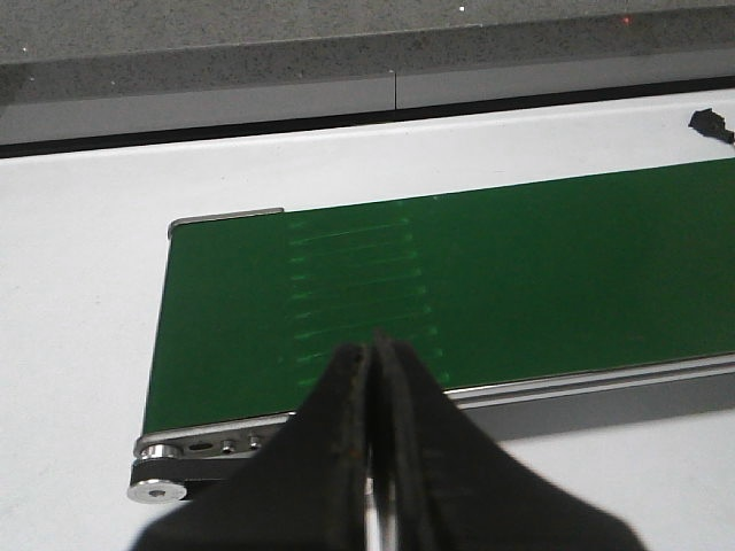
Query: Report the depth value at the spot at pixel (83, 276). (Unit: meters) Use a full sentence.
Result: The spot at pixel (83, 276) appears at a camera distance of 0.452 meters.
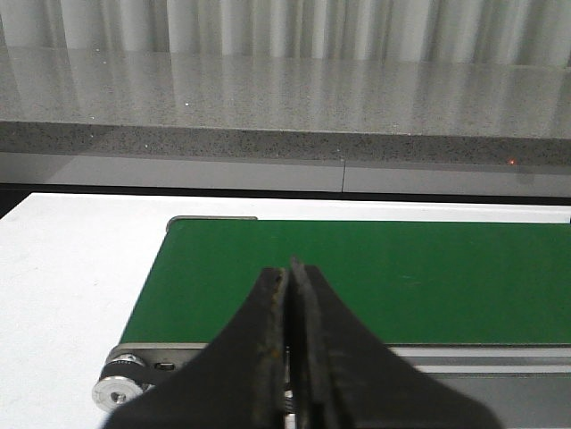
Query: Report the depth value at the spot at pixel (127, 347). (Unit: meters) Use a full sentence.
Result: The spot at pixel (127, 347) appears at a camera distance of 0.254 meters.
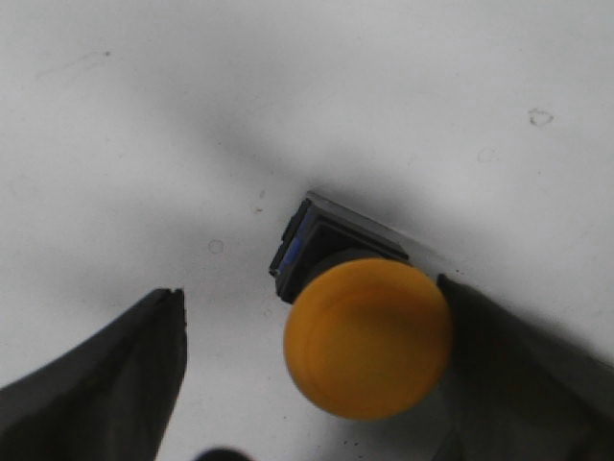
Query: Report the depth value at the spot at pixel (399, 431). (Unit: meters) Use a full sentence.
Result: The spot at pixel (399, 431) appears at a camera distance of 0.199 meters.
